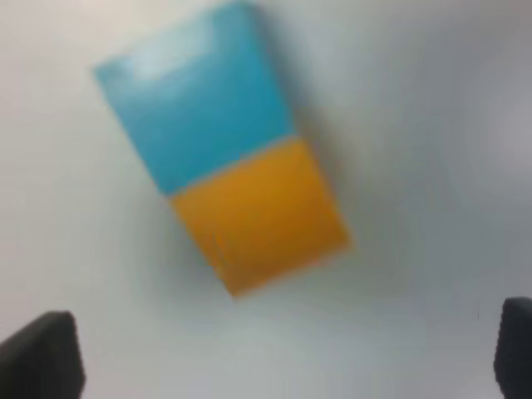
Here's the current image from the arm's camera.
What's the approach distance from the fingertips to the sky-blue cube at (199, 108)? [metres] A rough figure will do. 0.03
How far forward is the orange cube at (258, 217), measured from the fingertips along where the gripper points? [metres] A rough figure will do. 0.03
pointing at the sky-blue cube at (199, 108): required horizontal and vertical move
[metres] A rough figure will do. left: 0.02, up: 0.05
